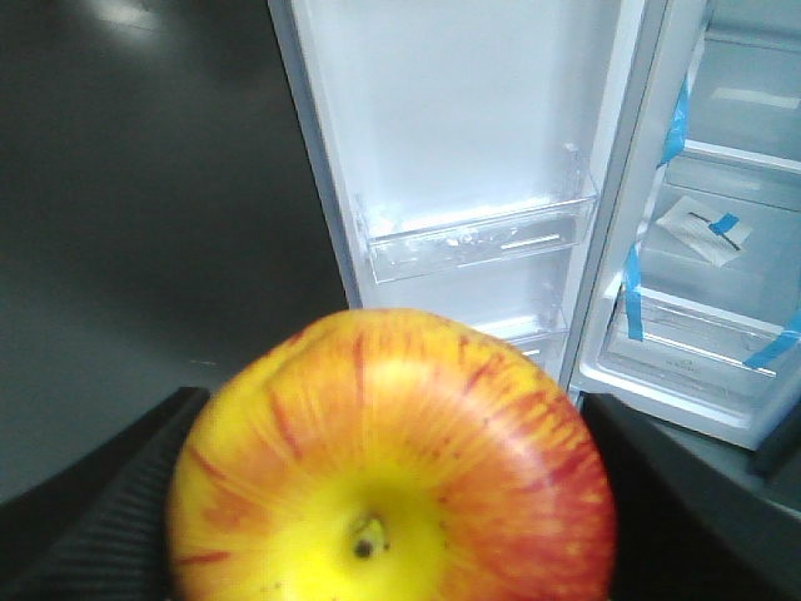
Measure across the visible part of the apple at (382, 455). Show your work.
Actual size ~ 6.3 cm
Endpoints: (180, 455), (597, 455)
Size in the image = 597 - 180 = 417 px
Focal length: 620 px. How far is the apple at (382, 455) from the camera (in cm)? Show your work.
Distance from the camera = focal length * actual size / size in the image = 620 * 6.3 / 417 = 9.4 cm
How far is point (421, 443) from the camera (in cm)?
8.7
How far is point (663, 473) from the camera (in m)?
0.087
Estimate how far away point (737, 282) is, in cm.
109.8
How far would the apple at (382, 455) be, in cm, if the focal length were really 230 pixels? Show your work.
Distance from the camera = focal length * actual size / size in the image = 230 * 6.3 / 417 = 3.5 cm
